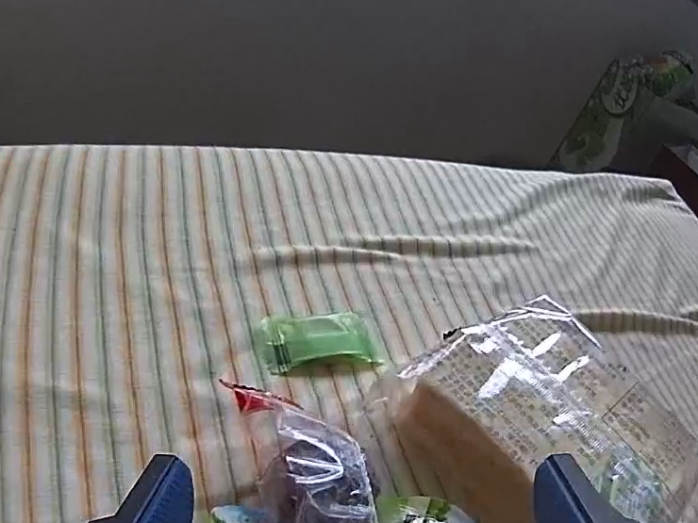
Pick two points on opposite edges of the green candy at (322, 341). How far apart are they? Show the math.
Actual size ~ 4.7 cm
Edges: (255, 347), (370, 337)
Size in pixels = sqrt((370 - 255)**2 + (347 - 337)**2) = 115 px
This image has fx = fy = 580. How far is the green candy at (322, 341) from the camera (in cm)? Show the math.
Depth = focal length * actual size / size in pixels = 580 * 4.7 / 115 = 23.7 cm
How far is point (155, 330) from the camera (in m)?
0.204
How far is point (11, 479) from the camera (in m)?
0.148
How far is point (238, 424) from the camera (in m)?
0.191
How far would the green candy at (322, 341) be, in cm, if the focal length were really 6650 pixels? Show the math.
Depth = focal length * actual size / size in pixels = 6650 * 4.7 / 115 = 271.8 cm
